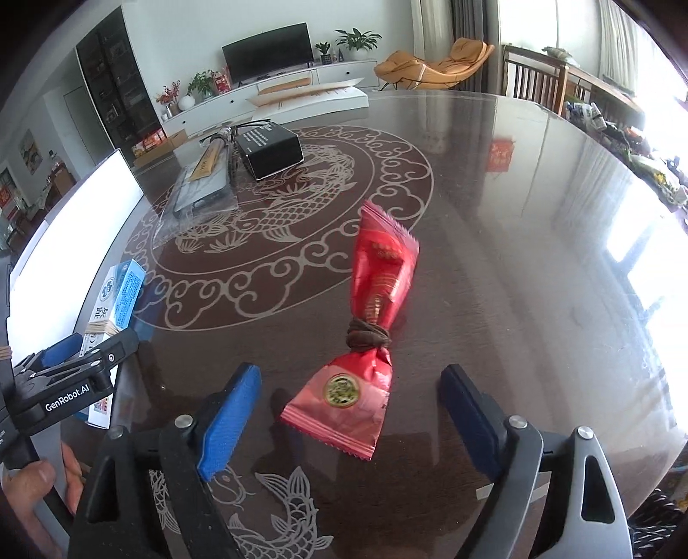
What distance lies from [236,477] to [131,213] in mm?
409

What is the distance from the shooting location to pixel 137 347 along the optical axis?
148 millimetres

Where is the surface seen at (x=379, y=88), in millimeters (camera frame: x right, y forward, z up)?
(318, 2094, 2121)

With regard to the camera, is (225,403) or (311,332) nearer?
(225,403)

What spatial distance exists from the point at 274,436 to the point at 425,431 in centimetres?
7.2

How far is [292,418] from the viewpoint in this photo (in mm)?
91

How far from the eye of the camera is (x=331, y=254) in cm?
17.4

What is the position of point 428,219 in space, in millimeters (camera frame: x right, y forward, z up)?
(59, 183, 56)

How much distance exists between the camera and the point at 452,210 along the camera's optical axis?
18.6 centimetres

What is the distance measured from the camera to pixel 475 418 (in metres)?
0.076

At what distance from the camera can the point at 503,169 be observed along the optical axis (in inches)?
8.64

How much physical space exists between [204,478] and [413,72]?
6.745ft

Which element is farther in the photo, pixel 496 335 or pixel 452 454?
pixel 496 335

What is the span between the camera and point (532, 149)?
0.249m

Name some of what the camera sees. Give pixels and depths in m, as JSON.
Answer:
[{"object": "red packet", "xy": [368, 344], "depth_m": 0.108}]

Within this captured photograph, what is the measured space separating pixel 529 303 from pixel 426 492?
0.119 meters

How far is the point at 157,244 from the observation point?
218 mm

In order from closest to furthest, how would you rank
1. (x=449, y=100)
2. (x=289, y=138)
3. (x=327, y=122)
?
(x=289, y=138), (x=327, y=122), (x=449, y=100)
